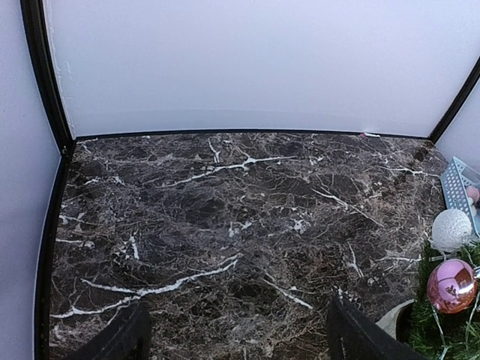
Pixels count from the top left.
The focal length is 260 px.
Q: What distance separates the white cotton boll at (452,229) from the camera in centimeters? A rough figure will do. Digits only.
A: 20
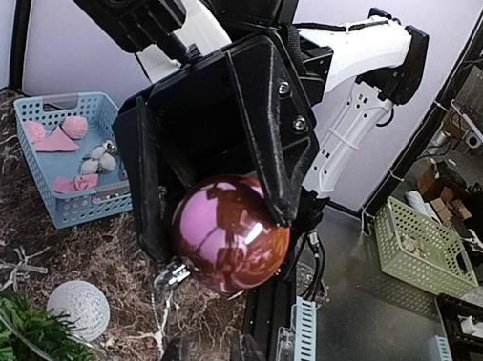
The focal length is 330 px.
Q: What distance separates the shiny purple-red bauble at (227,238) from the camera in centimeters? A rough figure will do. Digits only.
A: 11
